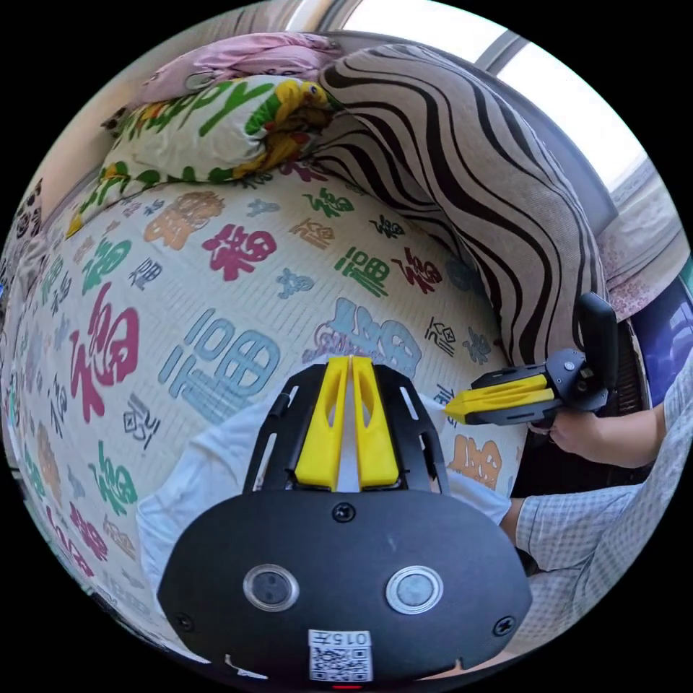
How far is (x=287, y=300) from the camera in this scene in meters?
0.31

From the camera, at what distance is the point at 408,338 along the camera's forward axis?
1.181 feet

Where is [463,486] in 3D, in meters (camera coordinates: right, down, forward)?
(0.215, 0.252, 0.293)

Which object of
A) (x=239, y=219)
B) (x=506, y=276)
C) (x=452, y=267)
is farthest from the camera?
(x=452, y=267)

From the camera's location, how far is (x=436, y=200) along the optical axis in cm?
29.7

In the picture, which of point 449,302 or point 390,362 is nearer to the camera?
point 390,362

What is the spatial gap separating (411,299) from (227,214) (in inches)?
17.17

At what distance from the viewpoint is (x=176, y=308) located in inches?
9.60

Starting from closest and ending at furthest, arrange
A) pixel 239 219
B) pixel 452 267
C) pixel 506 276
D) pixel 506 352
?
pixel 506 276 < pixel 239 219 < pixel 506 352 < pixel 452 267

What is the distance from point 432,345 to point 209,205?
575mm

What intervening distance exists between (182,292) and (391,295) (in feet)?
1.23

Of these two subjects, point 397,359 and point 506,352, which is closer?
point 397,359

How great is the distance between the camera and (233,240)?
309mm

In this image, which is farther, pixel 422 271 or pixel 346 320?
pixel 422 271

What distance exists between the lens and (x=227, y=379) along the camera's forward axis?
245 millimetres

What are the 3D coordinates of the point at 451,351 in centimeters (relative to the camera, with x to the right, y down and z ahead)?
(21.2, -0.3, 38.8)

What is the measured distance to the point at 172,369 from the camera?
8.68 inches

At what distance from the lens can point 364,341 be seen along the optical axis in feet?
1.08

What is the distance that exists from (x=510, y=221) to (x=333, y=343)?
34.6 centimetres

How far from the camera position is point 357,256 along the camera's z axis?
0.39 meters

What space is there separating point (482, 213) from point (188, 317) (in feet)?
1.60

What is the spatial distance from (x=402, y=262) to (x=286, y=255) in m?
0.25

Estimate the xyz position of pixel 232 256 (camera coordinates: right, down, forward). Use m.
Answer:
(-0.207, -0.170, 0.299)
